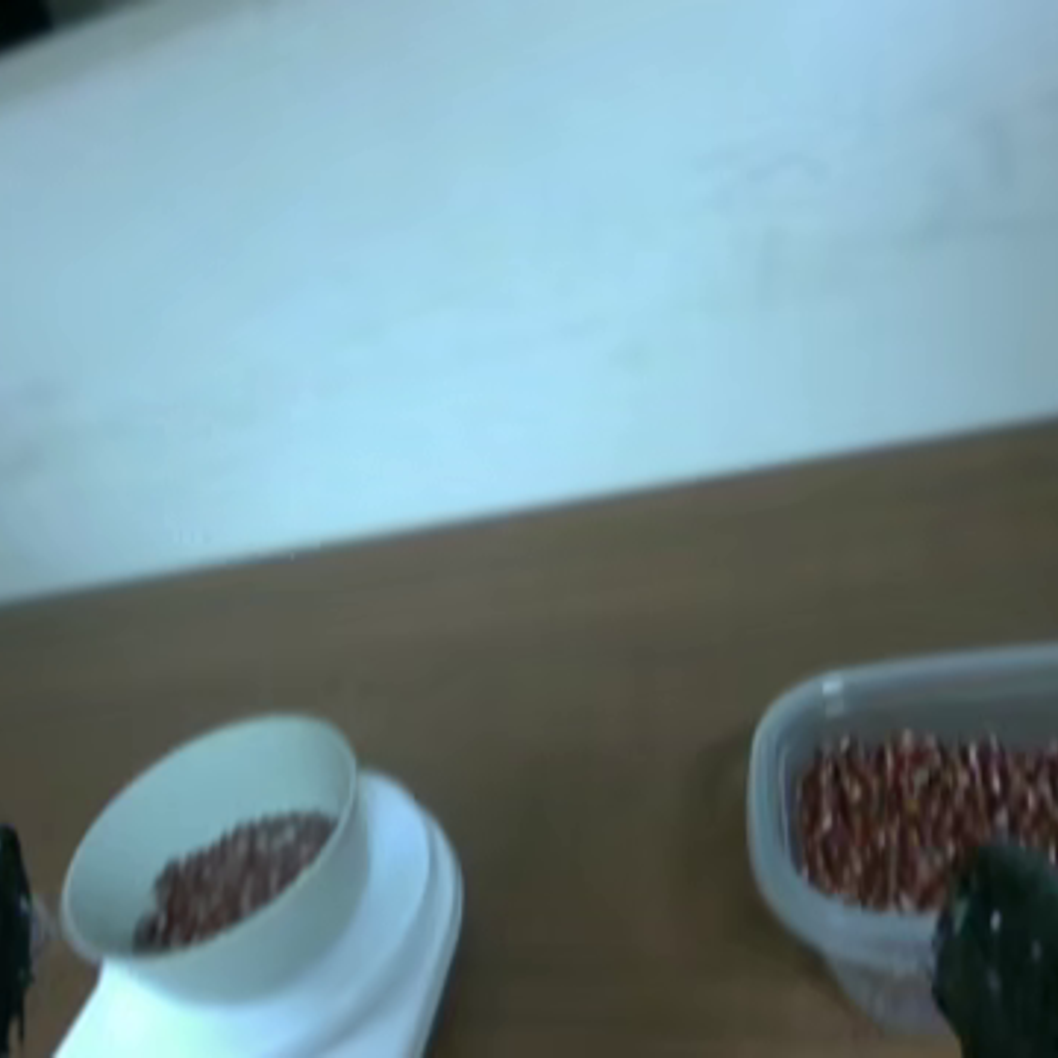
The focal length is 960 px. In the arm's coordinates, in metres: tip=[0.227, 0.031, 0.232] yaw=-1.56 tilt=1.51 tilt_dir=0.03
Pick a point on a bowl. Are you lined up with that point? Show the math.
Bowl: pixel (268, 765)
Going straight down, the gripper lands: below the picture
Offset right in the picture ≈ -0.162 m
Offset up in the picture ≈ 0.255 m
Picture right, in the arm's axes = (cos(yaw), sin(yaw)) = (cos(-1.56), sin(-1.56)) = (0.011, -1.000)
Picture up, in the arm's axes = (-sin(yaw), cos(yaw)) = (1.000, 0.011)
Move = offset right × picture right + offset up × picture up = -0.162 × (0.011, -1.000) + 0.255 × (1.000, 0.011) = (0.253, 0.165) m
Target = tip + move = (0.227, 0.031) + (0.253, 0.165) = (0.480, 0.196) m
Distance to move = √(0.253² + 0.165²) = 0.302 m
Lined up (within 0.02 m)? 0.302 ≥ 0.02, so no
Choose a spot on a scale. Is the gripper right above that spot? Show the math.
Scale: pixel (354, 1012)
Going straight down, the gripper lands: below the picture
Offset right in the picture ≈ -0.122 m
Offset up in the picture ≈ 0.153 m
Picture right, in the arm's axes = (cos(yaw), sin(yaw)) = (cos(-1.56), sin(-1.56)) = (0.011, -1.000)
Picture up, in the arm's axes = (-sin(yaw), cos(yaw)) = (1.000, 0.011)
Move = offset right × picture right + offset up × picture up = -0.122 × (0.011, -1.000) + 0.153 × (1.000, 0.011) = (0.152, 0.124) m
Target = tip + move = (0.227, 0.031) + (0.152, 0.124) = (0.379, 0.155) m
Distance to move = √(0.152² + 0.124²) = 0.196 m
Lined up (within 0.02 m)? 0.196 ≥ 0.02, so no
